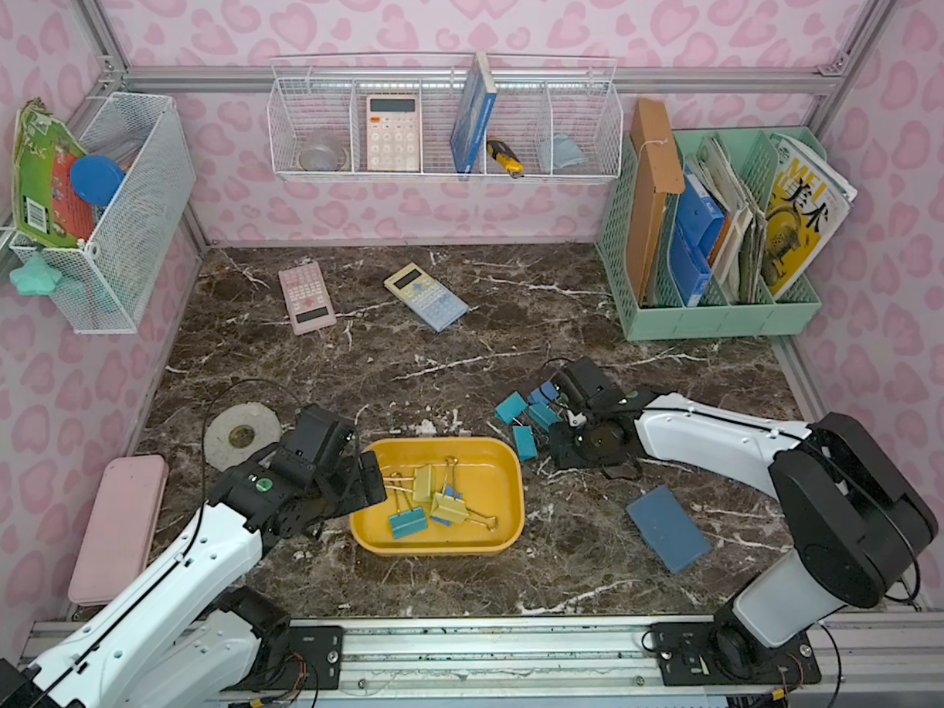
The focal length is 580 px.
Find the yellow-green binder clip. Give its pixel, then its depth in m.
(422, 484), 0.884 m
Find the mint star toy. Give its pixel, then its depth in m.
(33, 277), 0.635 m
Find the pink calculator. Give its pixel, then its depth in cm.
(305, 294), 113.1 cm
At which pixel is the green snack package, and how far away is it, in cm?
(48, 209), 71.1 cm
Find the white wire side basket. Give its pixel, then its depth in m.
(106, 284), 0.744 m
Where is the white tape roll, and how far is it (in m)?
(235, 433), 0.954 m
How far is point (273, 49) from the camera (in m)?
0.953
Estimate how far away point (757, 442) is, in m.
0.521
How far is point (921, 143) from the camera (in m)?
0.844
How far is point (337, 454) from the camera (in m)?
0.651
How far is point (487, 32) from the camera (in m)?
0.936
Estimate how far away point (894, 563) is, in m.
0.450
